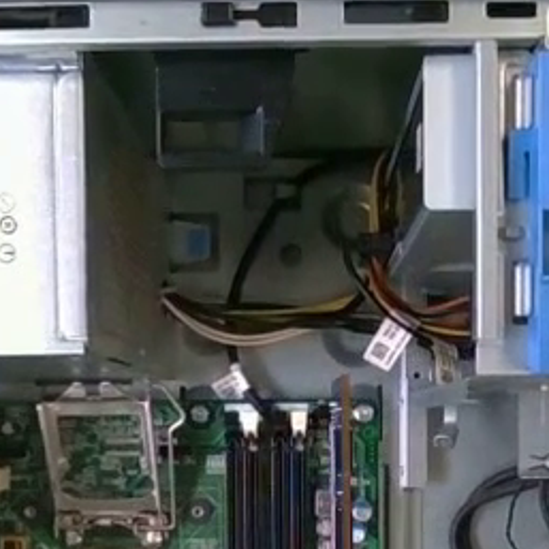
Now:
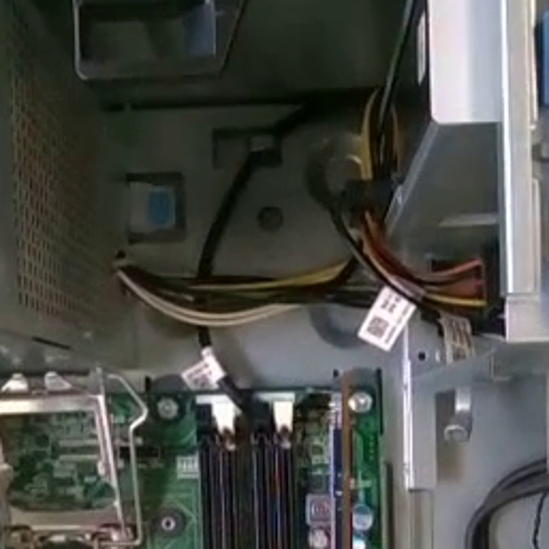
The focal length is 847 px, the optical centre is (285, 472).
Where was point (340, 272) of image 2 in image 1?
[349, 302]
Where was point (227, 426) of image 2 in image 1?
[251, 430]
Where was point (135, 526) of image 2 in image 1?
[170, 513]
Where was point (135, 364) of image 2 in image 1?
[173, 375]
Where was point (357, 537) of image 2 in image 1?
[358, 527]
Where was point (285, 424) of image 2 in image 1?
[300, 429]
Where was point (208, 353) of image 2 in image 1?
[235, 368]
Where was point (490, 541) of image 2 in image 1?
[471, 534]
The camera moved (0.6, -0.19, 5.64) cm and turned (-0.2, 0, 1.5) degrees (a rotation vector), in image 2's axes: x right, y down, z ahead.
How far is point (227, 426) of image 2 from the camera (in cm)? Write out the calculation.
Match in image 1: (251, 430)
Lens distortion: small
With the camera's turn undone = (251, 430) rotated by (0.2, 0, -1.5) degrees = (250, 428)
Shift in x = 250 - 227 = 23 px
Pixels from centre = 250 - 285 = -35 px
Depth = (focal length * move right - pixels from centre * move ahead) / shift = (847 * 0.6 - (-35) * 5.64) / 23 = (508.2 - (-197.4)) / 23 = 705.6 / 23 = 30.7 cm
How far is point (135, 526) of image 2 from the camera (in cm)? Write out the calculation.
Match in image 1: (170, 513)
Lens distortion: small
With the camera's turn undone = (170, 513) rotated by (0.2, 0, -1.5) degrees = (171, 513)
Shift in x = 171 - 135 = 36 px
Pixels from centre = 171 - 285 = -114 px
Depth = (focal length * move right - pixels from centre * move ahead) / shift = (847 * 0.6 - (-114) * 5.64) / 36 = (508.2 - (-642.96)) / 36 = 1151.16 / 36 = 32.0 cm
